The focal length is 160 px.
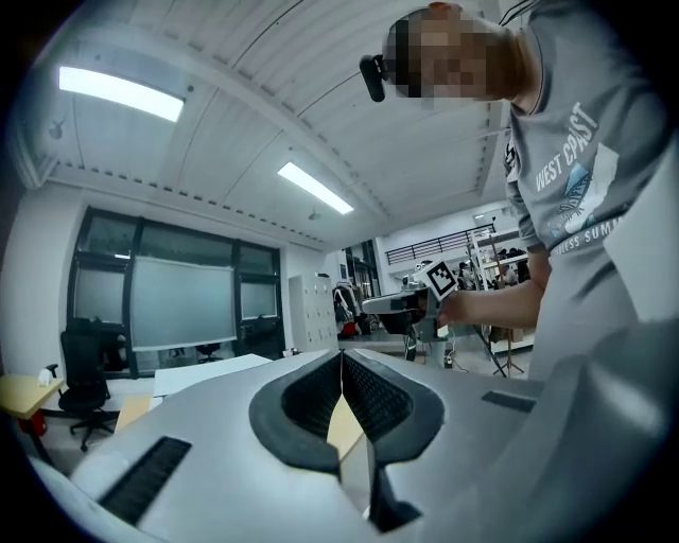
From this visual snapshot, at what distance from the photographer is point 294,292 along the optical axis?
9.892ft

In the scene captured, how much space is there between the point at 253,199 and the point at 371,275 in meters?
3.96

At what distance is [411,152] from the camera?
1673 mm

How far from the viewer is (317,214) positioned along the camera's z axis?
7.452 feet

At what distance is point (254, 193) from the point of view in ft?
6.75

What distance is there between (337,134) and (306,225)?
2.06m

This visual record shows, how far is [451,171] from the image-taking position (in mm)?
1988

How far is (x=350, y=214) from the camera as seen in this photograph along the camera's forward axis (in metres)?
3.09

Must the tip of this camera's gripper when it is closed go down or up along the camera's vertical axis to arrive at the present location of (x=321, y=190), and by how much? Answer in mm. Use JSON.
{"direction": "up", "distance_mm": 1012}

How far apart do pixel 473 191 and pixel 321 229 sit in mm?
3301

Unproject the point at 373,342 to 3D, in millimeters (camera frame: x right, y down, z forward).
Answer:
(725, 1585, 3348)

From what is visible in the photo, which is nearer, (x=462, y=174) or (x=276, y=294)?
(x=462, y=174)

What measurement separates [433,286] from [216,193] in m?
2.78

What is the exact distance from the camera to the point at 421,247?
492.1cm

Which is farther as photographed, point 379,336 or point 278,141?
point 379,336

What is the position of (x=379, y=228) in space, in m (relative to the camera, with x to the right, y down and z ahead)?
(0.853, -0.961, 3.482)

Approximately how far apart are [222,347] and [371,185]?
3.57 metres

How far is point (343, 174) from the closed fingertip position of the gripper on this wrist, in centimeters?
206.3

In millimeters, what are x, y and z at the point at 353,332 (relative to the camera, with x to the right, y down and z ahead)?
(324, 1611, 4013)

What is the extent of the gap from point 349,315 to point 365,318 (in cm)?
68.1

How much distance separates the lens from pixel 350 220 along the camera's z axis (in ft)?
10.79

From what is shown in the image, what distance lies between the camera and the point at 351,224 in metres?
3.49

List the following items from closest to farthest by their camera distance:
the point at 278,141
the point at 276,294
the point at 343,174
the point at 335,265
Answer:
1. the point at 278,141
2. the point at 343,174
3. the point at 276,294
4. the point at 335,265

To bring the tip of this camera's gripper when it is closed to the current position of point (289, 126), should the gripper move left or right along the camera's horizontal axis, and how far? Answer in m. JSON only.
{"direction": "left", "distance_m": 0.458}

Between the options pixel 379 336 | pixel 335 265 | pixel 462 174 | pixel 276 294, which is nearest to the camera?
pixel 462 174

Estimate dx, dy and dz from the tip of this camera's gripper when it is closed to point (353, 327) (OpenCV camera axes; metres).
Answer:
(0.314, 1.409, 3.900)

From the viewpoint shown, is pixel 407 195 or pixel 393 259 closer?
pixel 407 195
